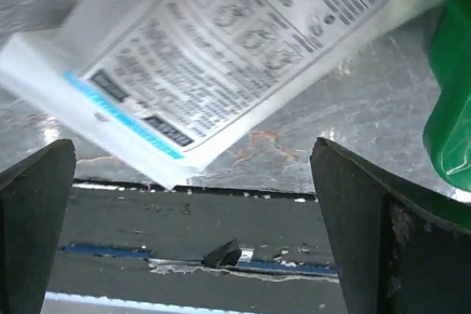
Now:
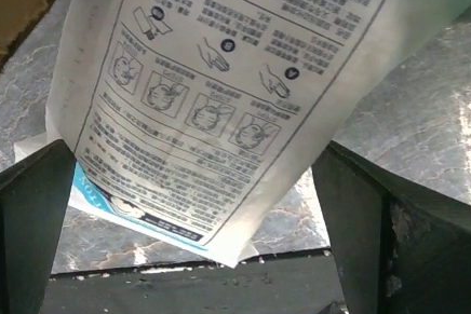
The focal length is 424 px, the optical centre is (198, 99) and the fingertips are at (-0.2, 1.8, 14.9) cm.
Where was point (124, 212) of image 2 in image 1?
[131, 111]
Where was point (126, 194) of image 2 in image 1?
[145, 96]
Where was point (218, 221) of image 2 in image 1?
[215, 129]
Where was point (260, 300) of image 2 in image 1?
[173, 229]
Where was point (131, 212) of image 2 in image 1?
[139, 112]
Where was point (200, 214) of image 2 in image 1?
[203, 120]
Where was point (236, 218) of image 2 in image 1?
[230, 129]
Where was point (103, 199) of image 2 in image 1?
[107, 99]
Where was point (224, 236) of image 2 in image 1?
[207, 146]
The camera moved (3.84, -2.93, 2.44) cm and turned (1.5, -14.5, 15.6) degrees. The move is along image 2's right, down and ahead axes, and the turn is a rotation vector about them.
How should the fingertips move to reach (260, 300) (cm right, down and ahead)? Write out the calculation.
Same point in image 1: (173, 229)
Lens distortion: small
Corrected for the turn = (173, 229) rotated by (-1.5, 14.5, -15.6) degrees = (320, 232)
Disparity in y = 232 - 300 = -68 px
Pixels from centre = 232 - 99 = 133 px
Depth = (focal length * move down - pixels from centre * move ahead) / disparity = (424 * (-2.93) - 133 * 2.44) / (-68) = (-1242.32 - 324.52) / (-68) = -1566.84 / (-68) = 23.0 cm
Right of the camera = (x - centre x) * depth / focal length = (260 - 198) * 23.0 / 424 = 3.4 cm
Down from the camera = (y - centre y) * depth / focal length = (300 - 99) * 23.0 / 424 = 10.9 cm
From the fingertips = (right, down, depth) - fingertips = (3.4, 10.9, 23.0) - (-0.2, 1.8, 14.9) = (3.6, 9.1, 8.1) cm
If I closed now, would that point be between the fingertips? no
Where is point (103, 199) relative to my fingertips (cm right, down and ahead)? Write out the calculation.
Same point in image 1: (107, 99)
Lens distortion: small
Corrected for the turn = (107, 99) rotated by (-1.5, 14.5, -15.6) degrees = (219, 119)
Disparity in x = 219 - 103 = 116 px
Pixels from centre = 219 - 198 = 21 px
Depth = (focal length * move right - pixels from centre * move ahead) / disparity = (424 * 3.84 - 21 * 2.44) / 116 = (1628.16 - 51.24) / 116 = 1576.92 / 116 = 13.6 cm
Right of the camera = (x - centre x) * depth / focal length = (103 - 198) * 13.6 / 424 = -3.0 cm
Down from the camera = (y - centre y) * depth / focal length = (199 - 99) * 13.6 / 424 = 3.2 cm
From the fingertips = (right, down, depth) - fingertips = (-3.0, 3.2, 13.6) - (-0.2, 1.8, 14.9) = (-2.8, 1.4, -1.3) cm
If I closed now, would that point be between the fingertips? maybe
